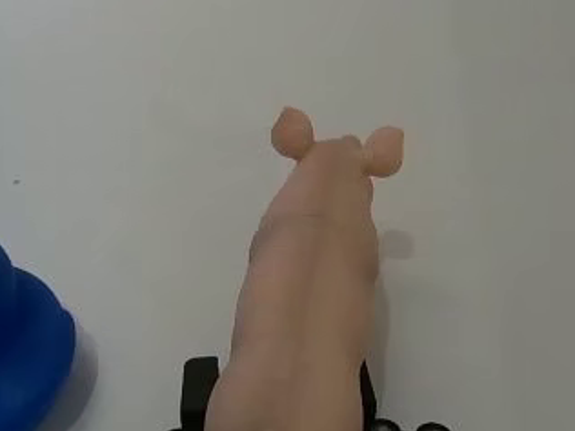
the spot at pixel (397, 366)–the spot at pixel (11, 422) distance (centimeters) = 9.5
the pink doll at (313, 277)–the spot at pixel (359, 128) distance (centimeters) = 9.2
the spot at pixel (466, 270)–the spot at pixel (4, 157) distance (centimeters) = 14.3
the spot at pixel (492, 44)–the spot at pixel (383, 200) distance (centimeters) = 8.3
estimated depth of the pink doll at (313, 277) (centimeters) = 15.2
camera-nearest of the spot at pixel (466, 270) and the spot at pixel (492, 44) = spot at pixel (466, 270)
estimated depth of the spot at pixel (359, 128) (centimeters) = 23.2
